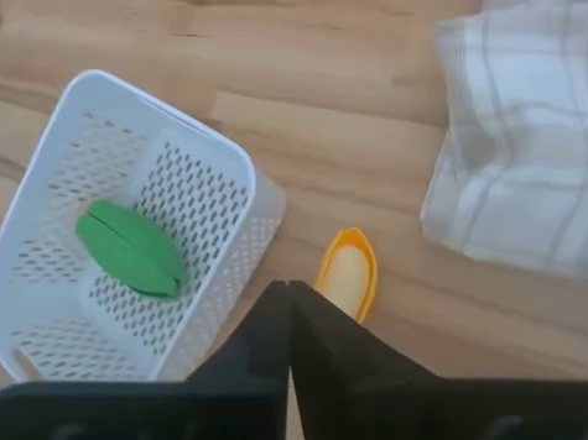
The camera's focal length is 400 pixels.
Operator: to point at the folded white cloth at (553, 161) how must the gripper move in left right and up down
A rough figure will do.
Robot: 126 mm right, 20 mm up
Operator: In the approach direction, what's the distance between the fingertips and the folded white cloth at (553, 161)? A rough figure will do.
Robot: 84 mm
